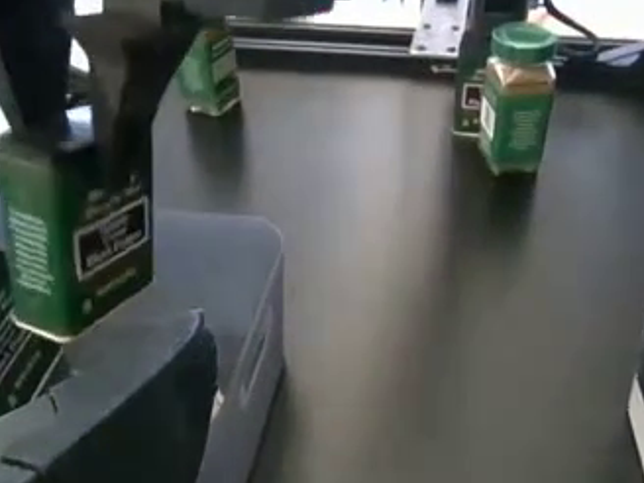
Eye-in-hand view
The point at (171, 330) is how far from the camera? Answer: The point at (171, 330) appears at a camera distance of 0.097 meters.
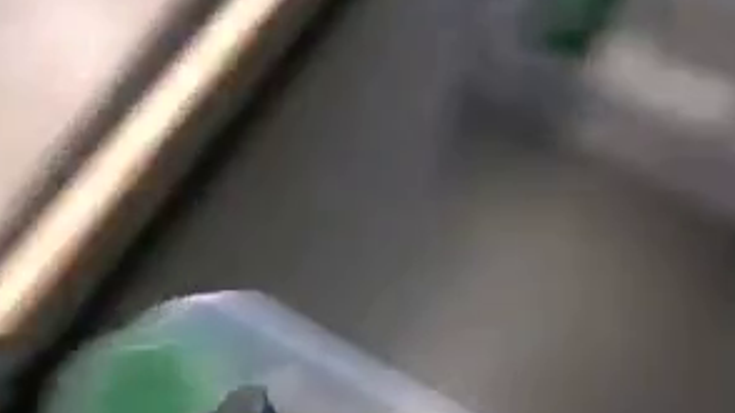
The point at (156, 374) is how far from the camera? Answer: The point at (156, 374) appears at a camera distance of 0.221 meters.
